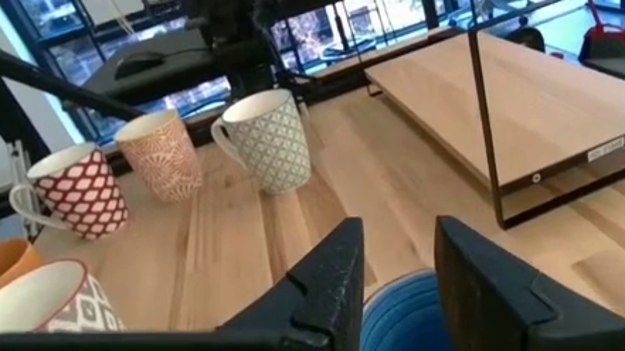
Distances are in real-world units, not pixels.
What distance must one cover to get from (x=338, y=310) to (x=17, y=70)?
0.775 metres

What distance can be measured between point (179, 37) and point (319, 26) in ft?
7.671

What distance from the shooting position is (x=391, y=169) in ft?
1.739

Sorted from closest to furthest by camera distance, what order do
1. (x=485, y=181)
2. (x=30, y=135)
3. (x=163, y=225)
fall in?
(x=485, y=181), (x=163, y=225), (x=30, y=135)

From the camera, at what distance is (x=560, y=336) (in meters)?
0.054

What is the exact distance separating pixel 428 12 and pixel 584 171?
9.357 ft

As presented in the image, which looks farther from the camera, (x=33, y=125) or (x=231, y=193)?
(x=33, y=125)

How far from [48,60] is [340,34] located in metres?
2.138

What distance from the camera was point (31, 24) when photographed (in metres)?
3.363

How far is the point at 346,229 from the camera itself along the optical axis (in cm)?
9.6

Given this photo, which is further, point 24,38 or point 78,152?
point 24,38

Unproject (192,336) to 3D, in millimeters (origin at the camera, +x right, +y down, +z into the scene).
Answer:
(-9, 13, 38)

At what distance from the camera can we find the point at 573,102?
431mm

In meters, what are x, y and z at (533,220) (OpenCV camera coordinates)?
(0.191, 0.039, 0.381)

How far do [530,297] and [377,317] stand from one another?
6.95 inches

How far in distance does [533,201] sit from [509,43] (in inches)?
12.62

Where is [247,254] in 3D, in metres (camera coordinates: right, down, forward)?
(-0.065, 0.080, 0.482)

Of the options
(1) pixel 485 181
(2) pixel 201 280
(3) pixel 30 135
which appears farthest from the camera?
(3) pixel 30 135

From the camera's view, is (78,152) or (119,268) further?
(78,152)

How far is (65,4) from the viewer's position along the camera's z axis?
3.317 meters

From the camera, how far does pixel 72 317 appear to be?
0.319 m

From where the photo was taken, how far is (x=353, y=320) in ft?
0.267

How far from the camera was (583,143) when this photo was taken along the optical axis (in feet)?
1.211
